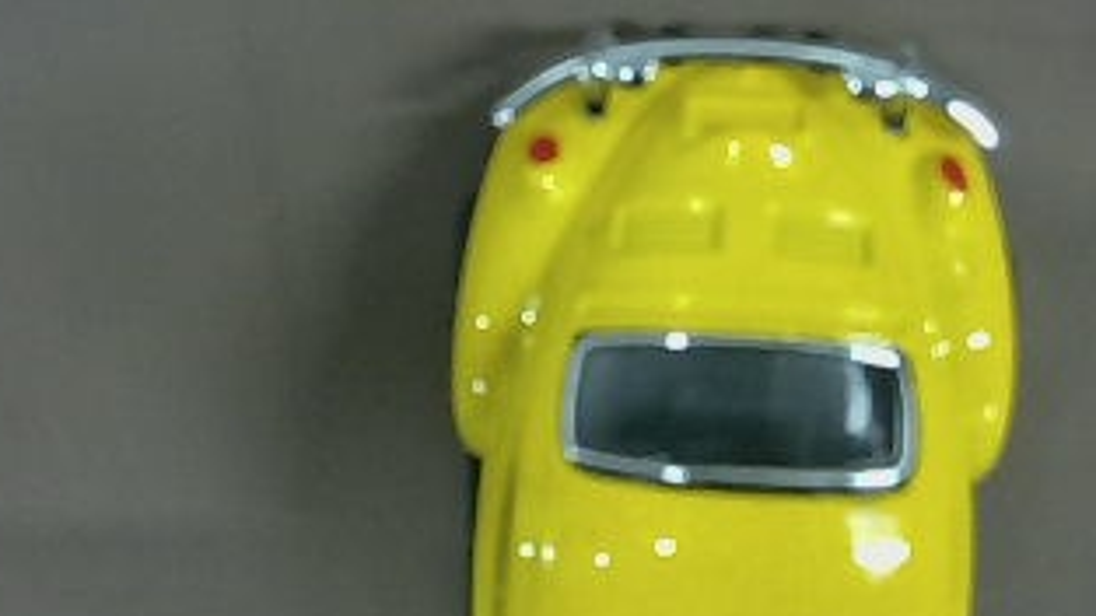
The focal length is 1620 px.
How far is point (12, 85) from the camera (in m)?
0.15
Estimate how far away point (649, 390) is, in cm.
12.9
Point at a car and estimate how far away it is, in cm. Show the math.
Pixel: (740, 295)
Edges: (474, 533), (971, 533)
Span in the image = 971 − 474 = 497 px
Physical span ≈ 4.1 cm
Distance = focal length × physical span / span in the image = 1620 × 4.1 / 497 = 13.4 cm
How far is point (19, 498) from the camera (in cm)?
17.1
